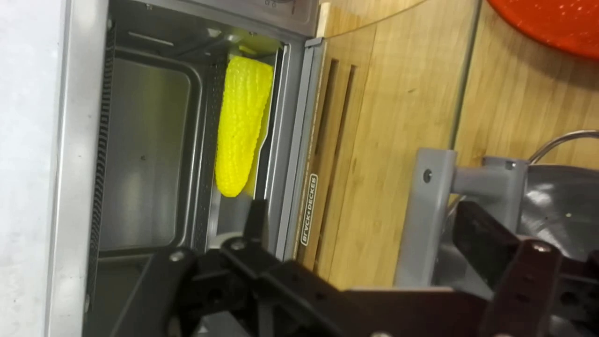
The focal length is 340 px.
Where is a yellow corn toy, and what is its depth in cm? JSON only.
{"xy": [244, 124], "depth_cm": 36.4}
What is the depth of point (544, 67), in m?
0.215
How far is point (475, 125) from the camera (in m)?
0.248
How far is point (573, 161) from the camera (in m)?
0.201
